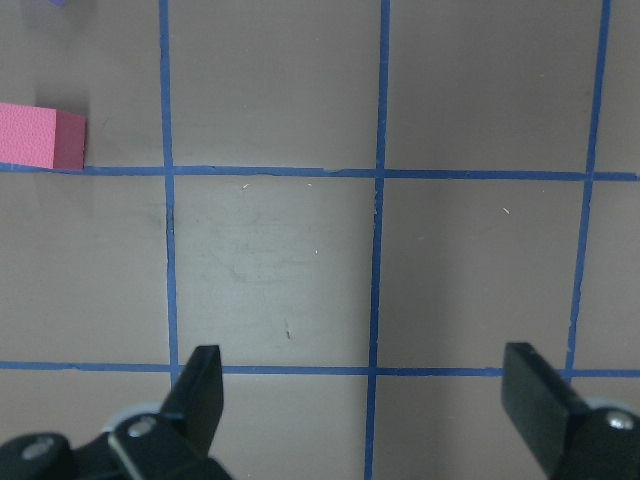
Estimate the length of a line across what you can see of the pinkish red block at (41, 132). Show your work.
Physical span ≈ 5.8 cm
Edges: (38, 166), (44, 108)
Span in pixels = √((44 - 38)² + (166 - 108)²) = 58 px
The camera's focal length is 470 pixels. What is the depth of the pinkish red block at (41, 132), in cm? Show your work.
Depth = focal length · physical span / span in pixels = 470 · 5.8 / 58 = 47.0 cm
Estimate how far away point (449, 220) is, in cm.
54.1
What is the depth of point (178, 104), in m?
0.519
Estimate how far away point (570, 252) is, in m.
0.548
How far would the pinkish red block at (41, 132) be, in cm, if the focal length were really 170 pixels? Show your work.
Depth = focal length · physical span / span in pixels = 170 · 5.8 / 58 = 17.0 cm
